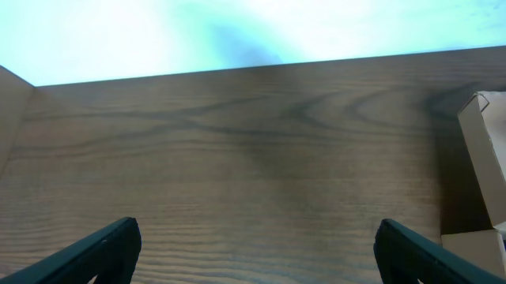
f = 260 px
Operator: Quick one: fingertip distance to the box at pixel (483, 150), in cm?
Robot: 29.0 centimeters.
